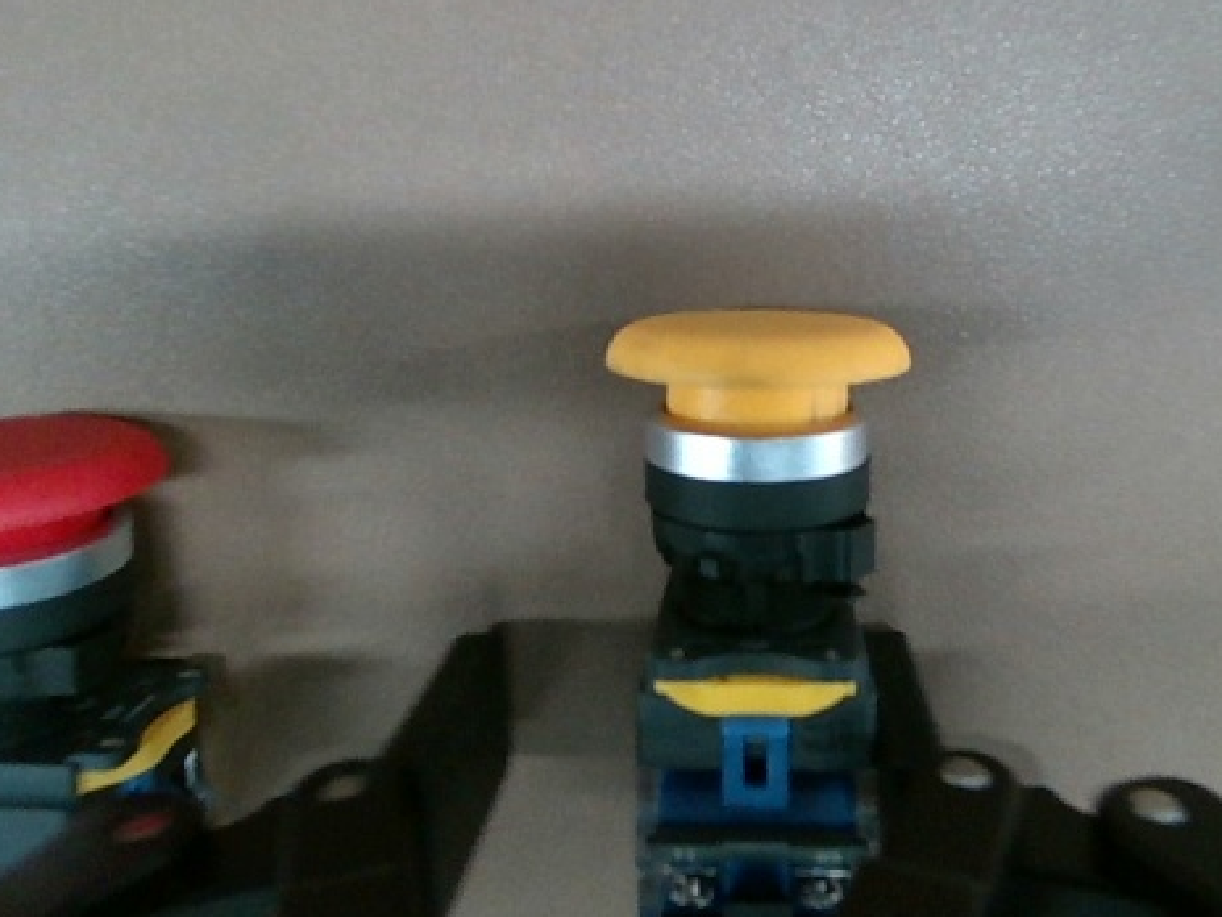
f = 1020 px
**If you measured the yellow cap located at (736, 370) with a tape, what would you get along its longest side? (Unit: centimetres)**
roughly 3.8 centimetres

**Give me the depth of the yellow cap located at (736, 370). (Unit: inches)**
roughly 5.1 inches

